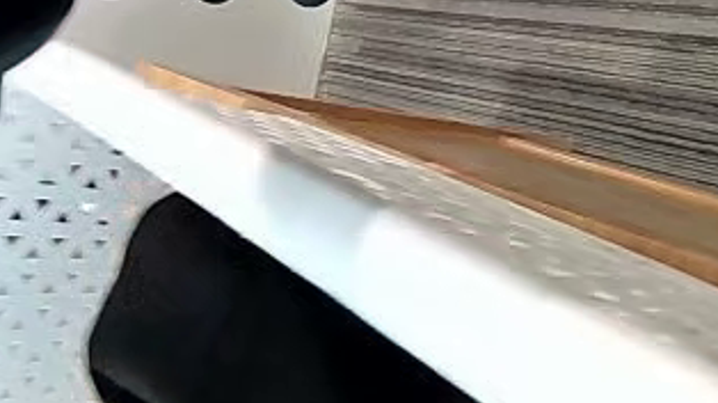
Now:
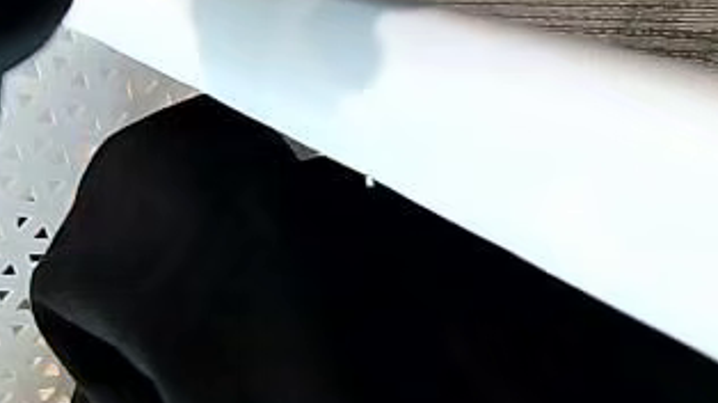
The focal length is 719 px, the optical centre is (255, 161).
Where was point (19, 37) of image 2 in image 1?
on the gripper
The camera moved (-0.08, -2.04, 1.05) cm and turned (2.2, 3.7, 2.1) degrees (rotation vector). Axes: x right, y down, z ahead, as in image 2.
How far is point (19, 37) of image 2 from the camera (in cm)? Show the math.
In image 1: it moves with the camera, so can't triangulate
Estimated depth ~ 6.3 cm
